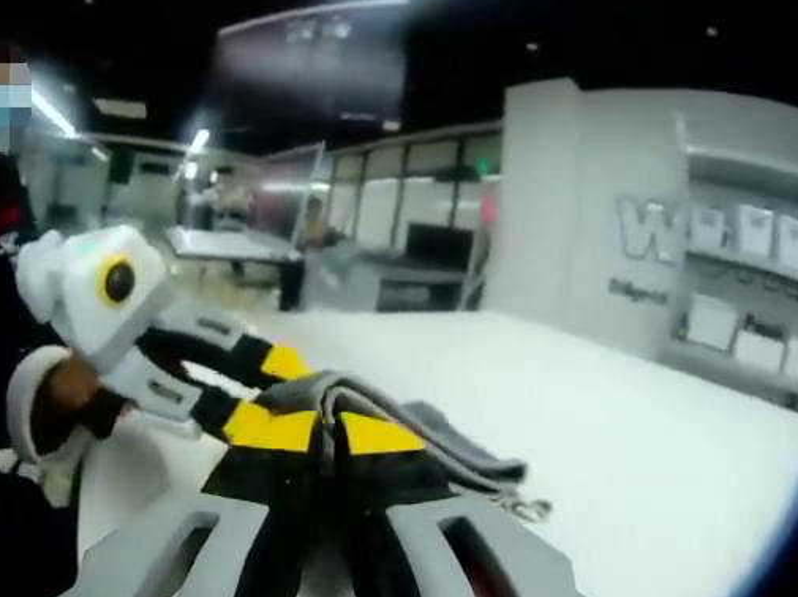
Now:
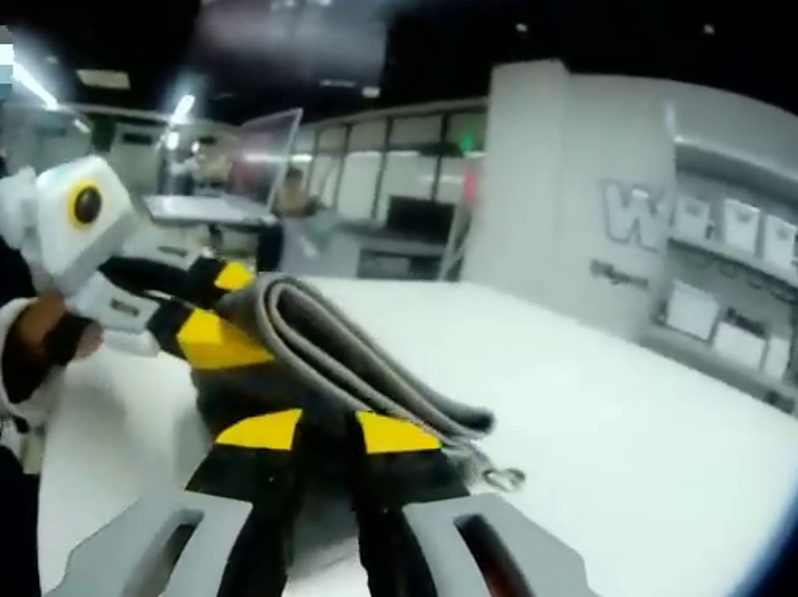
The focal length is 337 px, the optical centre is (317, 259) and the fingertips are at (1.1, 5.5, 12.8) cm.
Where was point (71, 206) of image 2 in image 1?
[102, 282]
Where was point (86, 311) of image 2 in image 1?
[122, 390]
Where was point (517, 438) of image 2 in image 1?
[543, 470]
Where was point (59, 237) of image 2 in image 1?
[90, 315]
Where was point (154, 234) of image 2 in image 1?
[189, 302]
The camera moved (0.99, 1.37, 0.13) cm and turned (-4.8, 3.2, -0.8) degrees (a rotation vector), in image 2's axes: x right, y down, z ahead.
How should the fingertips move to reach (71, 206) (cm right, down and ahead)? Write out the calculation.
Same point in image 1: (102, 282)
Lens distortion: too large to triangulate
Estimated depth ≈ 15.3 cm
Right of the camera ≈ -14.1 cm
Down from the camera ≈ -3.1 cm
From the fingertips = (right, down, depth) - fingertips = (-14.1, -3.1, 15.3) - (1.1, 5.5, 12.8) = (-15.2, -8.6, 2.5) cm
If I closed now, would that point be between the fingertips? no
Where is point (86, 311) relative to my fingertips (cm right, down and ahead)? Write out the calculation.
Same point in image 1: (122, 390)
Lens distortion: too large to triangulate
Estimated depth ≈ 16.1 cm
Right of the camera ≈ -13.5 cm
Down from the camera ≈ 3.1 cm
From the fingertips = (right, down, depth) - fingertips = (-13.5, 3.1, 16.1) - (1.1, 5.5, 12.8) = (-14.6, -2.4, 3.3) cm
If I closed now, would that point be between the fingertips? no
